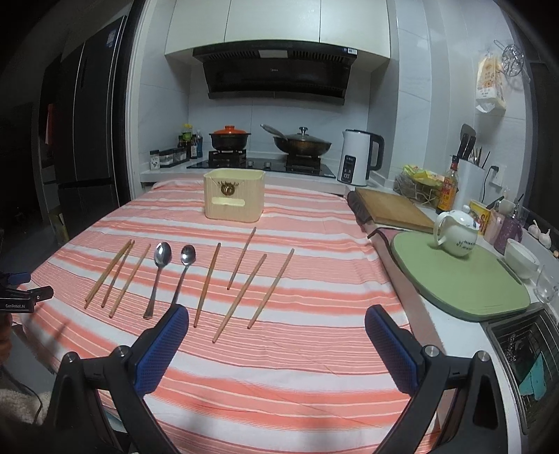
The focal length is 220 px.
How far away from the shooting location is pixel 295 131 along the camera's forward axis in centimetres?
130.7

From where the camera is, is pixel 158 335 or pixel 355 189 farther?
pixel 355 189

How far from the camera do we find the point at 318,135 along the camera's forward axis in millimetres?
1300

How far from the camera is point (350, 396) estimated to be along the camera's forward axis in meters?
0.192

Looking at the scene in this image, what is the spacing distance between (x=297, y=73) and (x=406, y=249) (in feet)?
3.886

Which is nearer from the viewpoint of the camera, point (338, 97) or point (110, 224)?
point (110, 224)

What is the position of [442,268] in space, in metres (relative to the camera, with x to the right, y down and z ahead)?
(0.311, 0.050, 0.311)

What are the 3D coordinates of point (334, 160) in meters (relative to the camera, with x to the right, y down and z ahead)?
(0.400, -0.560, 1.371)

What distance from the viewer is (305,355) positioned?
9.83 inches

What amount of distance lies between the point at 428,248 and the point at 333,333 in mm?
287

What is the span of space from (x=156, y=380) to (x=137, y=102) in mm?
1206

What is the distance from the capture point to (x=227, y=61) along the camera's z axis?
921 millimetres

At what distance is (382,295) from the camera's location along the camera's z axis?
1.119ft

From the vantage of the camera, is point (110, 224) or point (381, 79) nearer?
point (110, 224)

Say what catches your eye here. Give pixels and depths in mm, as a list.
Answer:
- handle (154,293): 321 mm
- beige holder box (233,199): 568 mm

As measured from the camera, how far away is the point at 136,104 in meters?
0.736

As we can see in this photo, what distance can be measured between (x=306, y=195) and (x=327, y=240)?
374mm

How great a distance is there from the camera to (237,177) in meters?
0.659
